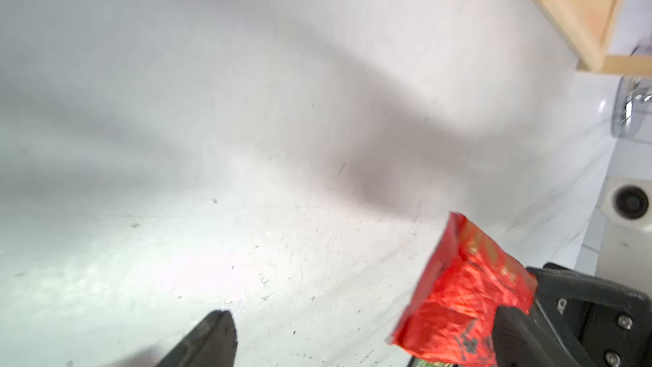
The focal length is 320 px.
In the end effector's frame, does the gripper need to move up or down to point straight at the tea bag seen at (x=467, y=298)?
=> down
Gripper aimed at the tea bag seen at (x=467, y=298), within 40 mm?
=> no
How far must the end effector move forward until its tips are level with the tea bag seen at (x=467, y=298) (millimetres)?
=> 27
